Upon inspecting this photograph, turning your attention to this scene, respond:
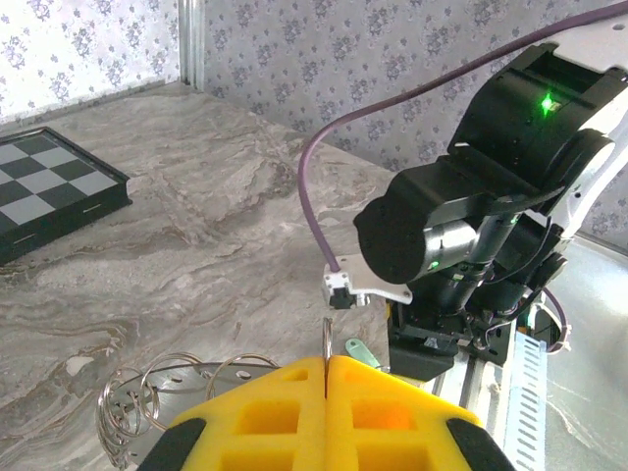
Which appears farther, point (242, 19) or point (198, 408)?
point (242, 19)

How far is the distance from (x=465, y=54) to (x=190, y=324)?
622 mm

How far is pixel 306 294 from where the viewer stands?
468 millimetres

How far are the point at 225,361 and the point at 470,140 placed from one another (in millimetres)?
271

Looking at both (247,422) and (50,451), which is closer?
(247,422)

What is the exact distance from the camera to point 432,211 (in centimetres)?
21.5

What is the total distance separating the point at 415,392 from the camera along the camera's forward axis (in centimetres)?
7.2

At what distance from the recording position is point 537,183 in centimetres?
23.9

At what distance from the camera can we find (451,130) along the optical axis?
2.418 feet

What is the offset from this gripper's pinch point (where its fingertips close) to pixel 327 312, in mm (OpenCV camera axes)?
(9, 55, 360)

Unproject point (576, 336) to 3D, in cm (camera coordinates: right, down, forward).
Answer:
(34.2, 13.2, 50.5)

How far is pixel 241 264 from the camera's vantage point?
1.587ft

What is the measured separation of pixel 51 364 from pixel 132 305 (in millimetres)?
88

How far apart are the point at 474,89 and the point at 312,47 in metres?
0.331

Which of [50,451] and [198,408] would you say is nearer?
[198,408]

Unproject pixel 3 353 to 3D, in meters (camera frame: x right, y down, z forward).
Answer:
(-0.283, 0.106, 0.342)

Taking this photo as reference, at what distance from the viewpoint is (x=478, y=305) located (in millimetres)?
488

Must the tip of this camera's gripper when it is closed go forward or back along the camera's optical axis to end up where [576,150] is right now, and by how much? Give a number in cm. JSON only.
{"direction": "forward", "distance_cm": 13.2}

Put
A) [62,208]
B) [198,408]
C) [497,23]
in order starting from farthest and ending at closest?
[497,23] > [62,208] > [198,408]

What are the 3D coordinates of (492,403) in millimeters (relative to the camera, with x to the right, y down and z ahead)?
(184, 177, 404)

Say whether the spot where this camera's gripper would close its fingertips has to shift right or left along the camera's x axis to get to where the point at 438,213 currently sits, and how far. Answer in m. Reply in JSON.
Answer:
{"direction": "right", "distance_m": 0.066}

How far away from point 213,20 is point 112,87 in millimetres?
269

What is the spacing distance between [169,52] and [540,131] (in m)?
0.863

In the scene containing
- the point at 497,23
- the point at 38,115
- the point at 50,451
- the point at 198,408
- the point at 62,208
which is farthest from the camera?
the point at 38,115

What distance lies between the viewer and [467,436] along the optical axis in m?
0.059

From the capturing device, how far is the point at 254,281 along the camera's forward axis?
46.7cm

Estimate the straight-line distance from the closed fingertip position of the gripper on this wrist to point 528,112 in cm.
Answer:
22.1
